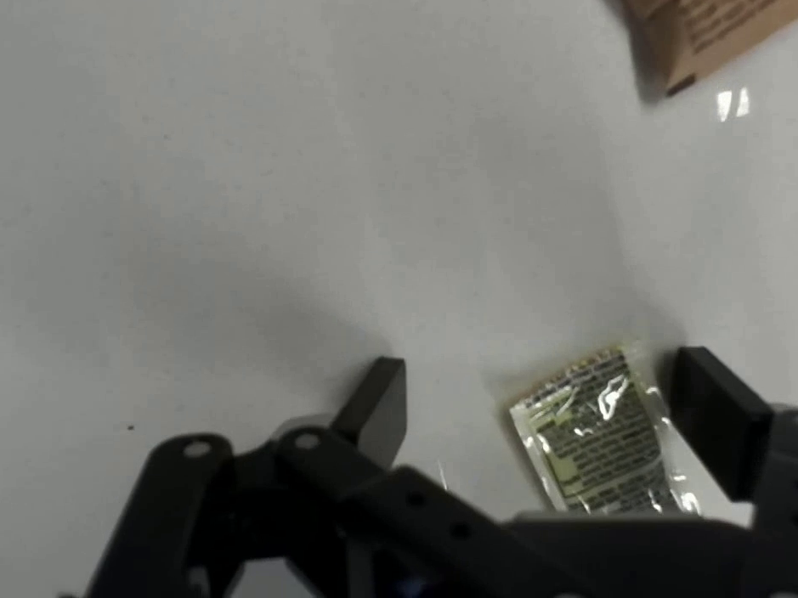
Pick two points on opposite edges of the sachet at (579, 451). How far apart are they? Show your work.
Real span ≈ 3.7 cm
Opposite edges: (532, 466), (661, 426)
Apparent span = √((661 - 532)² + (466 - 426)²) = 135 px
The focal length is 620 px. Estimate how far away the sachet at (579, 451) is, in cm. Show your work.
Depth = focal length · real span / apparent span = 620 · 3.7 / 135 = 17.0 cm
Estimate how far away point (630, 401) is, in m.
0.165
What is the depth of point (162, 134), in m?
0.137
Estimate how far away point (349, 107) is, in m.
0.140
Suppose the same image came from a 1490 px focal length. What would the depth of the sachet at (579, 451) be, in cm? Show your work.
Depth = focal length · real span / apparent span = 1490 · 3.7 / 135 = 40.8 cm
